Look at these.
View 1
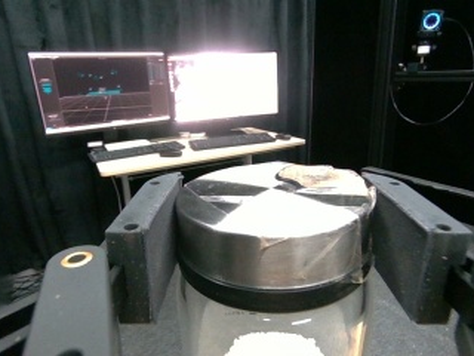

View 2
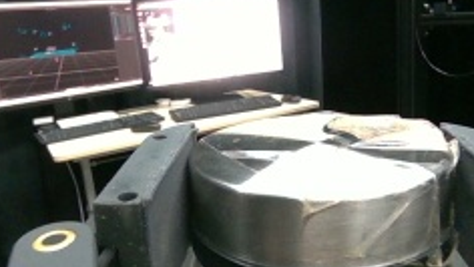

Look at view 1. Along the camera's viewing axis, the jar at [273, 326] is 0.08 m out.
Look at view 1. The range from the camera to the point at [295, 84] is 2.46 m.
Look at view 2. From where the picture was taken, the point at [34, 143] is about 2.06 m away.
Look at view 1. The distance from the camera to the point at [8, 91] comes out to 1.71 m.
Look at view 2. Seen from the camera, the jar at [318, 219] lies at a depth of 0.07 m.
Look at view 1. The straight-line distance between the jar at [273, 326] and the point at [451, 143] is 1.42 m.
